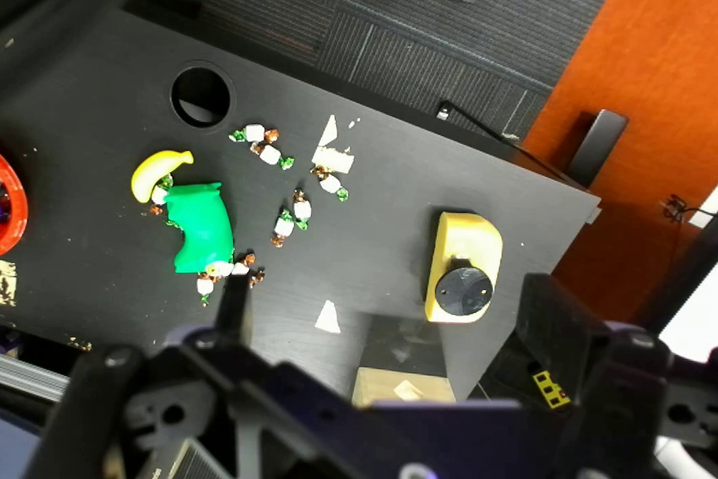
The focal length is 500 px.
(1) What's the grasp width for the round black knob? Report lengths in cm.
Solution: 7.0
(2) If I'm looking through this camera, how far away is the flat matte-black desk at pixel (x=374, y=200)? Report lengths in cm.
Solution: 66.4
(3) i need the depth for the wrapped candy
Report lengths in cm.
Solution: 65.3
